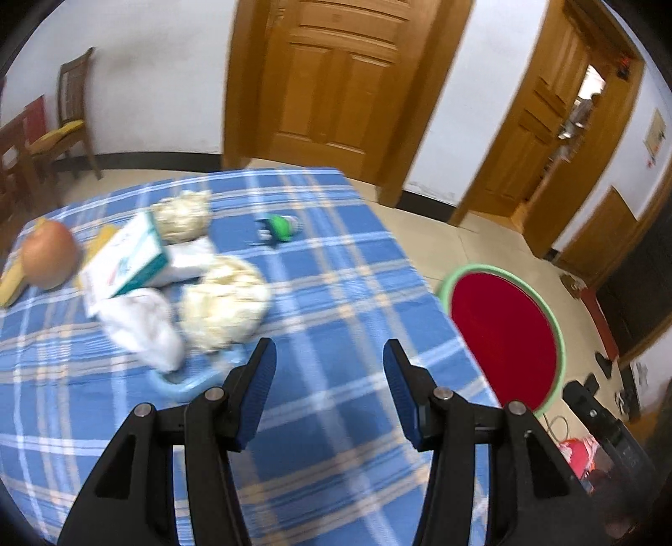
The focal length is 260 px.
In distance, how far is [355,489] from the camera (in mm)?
129

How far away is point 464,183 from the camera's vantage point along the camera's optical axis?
1.214 meters

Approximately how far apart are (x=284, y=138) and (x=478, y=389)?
1.499 metres

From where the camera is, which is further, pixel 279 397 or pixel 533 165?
pixel 533 165

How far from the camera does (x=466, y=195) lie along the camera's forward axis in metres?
1.259

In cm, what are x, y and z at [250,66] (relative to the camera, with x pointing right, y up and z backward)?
(-38.9, 100.8, -87.0)

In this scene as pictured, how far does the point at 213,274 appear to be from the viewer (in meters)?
0.165

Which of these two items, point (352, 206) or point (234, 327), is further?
point (352, 206)

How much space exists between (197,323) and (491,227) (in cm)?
192.6

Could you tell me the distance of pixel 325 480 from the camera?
131mm

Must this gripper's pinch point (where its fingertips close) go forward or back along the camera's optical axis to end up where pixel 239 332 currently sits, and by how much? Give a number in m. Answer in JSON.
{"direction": "forward", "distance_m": 0.029}

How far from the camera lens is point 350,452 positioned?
0.147m

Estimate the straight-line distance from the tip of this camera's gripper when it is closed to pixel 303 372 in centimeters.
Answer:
6.3

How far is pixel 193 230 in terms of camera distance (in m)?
0.215

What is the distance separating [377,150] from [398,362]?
1475mm

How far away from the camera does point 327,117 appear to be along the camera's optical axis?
1218mm

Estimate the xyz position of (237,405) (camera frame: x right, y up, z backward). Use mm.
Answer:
(-31, -41, -72)

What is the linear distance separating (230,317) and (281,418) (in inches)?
3.00

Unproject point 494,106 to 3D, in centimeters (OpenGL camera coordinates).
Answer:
(77.2, 82.3, -84.4)

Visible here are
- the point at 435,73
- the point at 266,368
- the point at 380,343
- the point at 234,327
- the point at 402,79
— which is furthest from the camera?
the point at 402,79

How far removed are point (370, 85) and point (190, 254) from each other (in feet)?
4.390

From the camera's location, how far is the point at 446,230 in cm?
138.1

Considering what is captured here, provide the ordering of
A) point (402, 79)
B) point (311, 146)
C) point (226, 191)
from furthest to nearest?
1. point (311, 146)
2. point (402, 79)
3. point (226, 191)

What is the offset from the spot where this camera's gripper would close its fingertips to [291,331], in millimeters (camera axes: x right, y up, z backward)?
(-32, -7, -67)

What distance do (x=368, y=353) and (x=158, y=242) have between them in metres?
0.182

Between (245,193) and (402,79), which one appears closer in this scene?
(245,193)

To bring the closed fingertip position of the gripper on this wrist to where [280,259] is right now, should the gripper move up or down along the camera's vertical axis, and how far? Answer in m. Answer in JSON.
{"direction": "up", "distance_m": 0.053}
